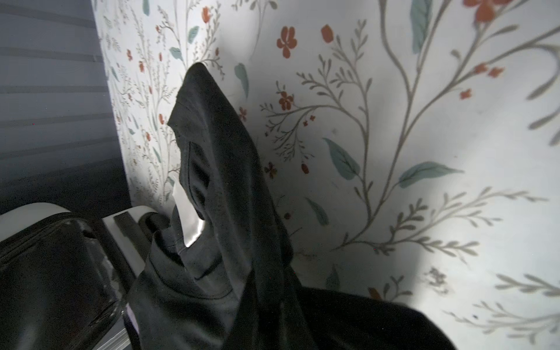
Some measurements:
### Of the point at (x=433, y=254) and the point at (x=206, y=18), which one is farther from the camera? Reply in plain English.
When the point at (x=206, y=18) and the point at (x=433, y=254) are compared by camera distance, the farther is the point at (x=206, y=18).

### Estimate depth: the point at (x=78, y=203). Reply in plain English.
The point at (x=78, y=203) has a depth from the camera of 49.8 centimeters.

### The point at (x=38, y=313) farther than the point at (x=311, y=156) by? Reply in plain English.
Seen from the camera, the point at (x=38, y=313) lies further off than the point at (x=311, y=156) by about 21.9 centimeters.

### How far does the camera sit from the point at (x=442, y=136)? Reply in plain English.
The camera sees the point at (x=442, y=136) at a depth of 9.6 centimeters.

